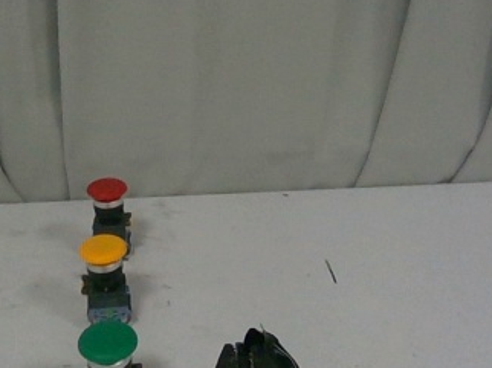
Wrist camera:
<question>When the green button at <109, 342> is moved over to the red-capped button at <104, 190>, does it end up farther from the camera or closer to it?</question>
<answer>farther</answer>
<question>Up or down in the image: which way must the yellow button at <101, 249> move to reach the green button at <109, 342>?</question>
<answer>down</answer>
<question>Is the green button at <109, 342> over 0.9 in wide? True or false?</question>
<answer>true</answer>
<question>In image coordinates, must the yellow button at <101, 249> move up or down to reach the red-capped button at <104, 190>?</question>
<answer>up</answer>
